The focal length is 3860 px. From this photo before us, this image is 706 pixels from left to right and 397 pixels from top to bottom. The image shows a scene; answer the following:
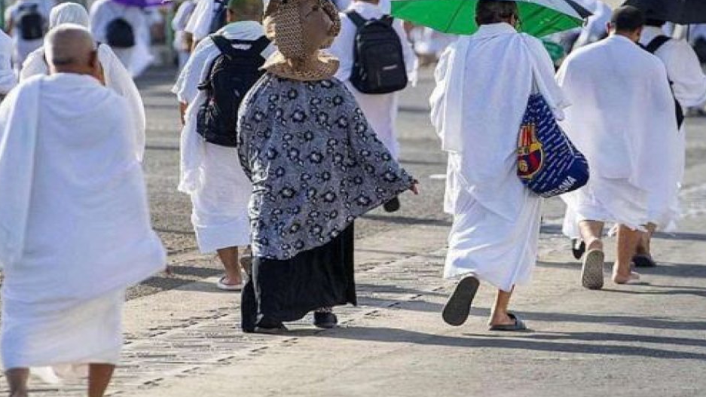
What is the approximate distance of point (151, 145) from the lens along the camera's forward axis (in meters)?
39.7

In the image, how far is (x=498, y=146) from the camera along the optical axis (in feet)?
62.1

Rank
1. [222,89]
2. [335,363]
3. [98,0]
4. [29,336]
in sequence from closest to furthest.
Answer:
[29,336] → [335,363] → [222,89] → [98,0]

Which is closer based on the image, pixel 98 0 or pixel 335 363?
pixel 335 363

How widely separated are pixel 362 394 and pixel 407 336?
2.99 m

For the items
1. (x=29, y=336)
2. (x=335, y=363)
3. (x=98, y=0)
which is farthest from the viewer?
(x=98, y=0)

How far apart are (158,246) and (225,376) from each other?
2.36 metres

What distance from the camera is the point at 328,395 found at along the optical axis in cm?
1564

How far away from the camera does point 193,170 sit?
2153 centimetres

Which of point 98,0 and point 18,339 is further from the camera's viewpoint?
point 98,0

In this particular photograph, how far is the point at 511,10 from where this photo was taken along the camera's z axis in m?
19.2

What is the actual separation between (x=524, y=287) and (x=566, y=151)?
3561 mm

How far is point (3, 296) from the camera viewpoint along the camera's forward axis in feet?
46.0

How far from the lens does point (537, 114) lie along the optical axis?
62.0ft

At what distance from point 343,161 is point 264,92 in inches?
20.4

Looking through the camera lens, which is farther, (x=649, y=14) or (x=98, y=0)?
(x=98, y=0)

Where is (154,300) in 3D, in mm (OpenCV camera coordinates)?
(-1076, 550, 20899)

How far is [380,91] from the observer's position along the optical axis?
28115mm

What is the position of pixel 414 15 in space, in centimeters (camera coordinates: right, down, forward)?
(34, -101, 2137)

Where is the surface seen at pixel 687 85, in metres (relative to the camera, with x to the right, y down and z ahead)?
(2.08, -0.70, 24.01)

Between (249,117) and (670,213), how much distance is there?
5.32 meters

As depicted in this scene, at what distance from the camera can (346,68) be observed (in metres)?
28.5

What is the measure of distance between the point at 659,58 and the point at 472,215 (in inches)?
192
